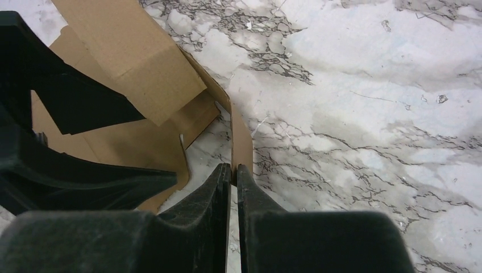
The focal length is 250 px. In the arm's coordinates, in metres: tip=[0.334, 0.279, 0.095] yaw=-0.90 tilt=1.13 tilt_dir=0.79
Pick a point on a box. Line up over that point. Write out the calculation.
Box: at (112, 42)
Spot straight below the gripper: (259, 178)
Gap right in the picture ~ -0.073 m
Gap up in the picture ~ 0.081 m
Picture right, in the arm's axes = (cos(yaw), sin(yaw)) = (cos(-0.90), sin(-0.90)) = (0.622, -0.783)
Picture up, in the arm's axes = (-sin(yaw), cos(yaw)) = (0.783, 0.622)
Move = gap right * picture right + gap up * picture up = -0.073 * (0.622, -0.783) + 0.081 * (0.783, 0.622) = (0.018, 0.108) m
Goal = tip + move = (0.334, 0.279) + (0.018, 0.108) = (0.352, 0.387) m
Length of the move = sqrt(0.018**2 + 0.108**2) = 0.109 m
Lined up before moving (within 0.02 m)? 0.109 >= 0.02, so no
